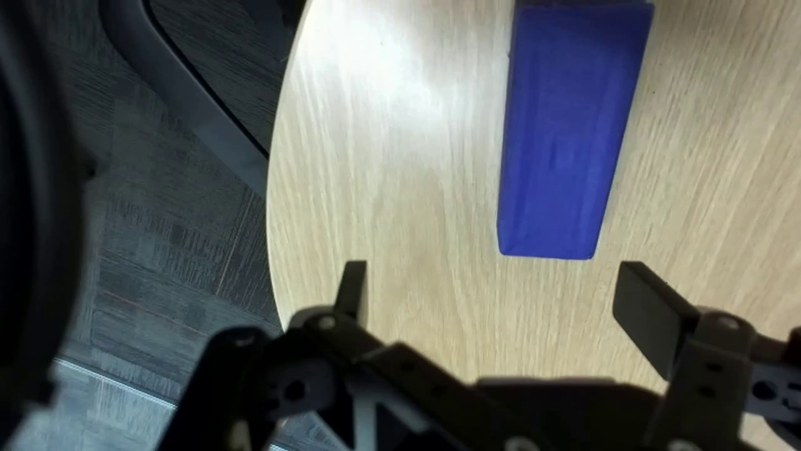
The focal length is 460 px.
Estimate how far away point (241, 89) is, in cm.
104.4
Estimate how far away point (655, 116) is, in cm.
22.8
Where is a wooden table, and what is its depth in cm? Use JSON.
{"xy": [388, 213], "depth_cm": 28.1}
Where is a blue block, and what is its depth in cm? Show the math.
Location: (569, 145)
Opposite edges: (505, 121), (623, 132)
Size in the image = sqrt((623 - 505)^2 + (132 - 121)^2) = 119 px
Actual size ≈ 5.3 cm
Depth = focal length * actual size / size in the image = 460 * 5.3 / 119 = 20.5 cm
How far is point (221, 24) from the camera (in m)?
0.965
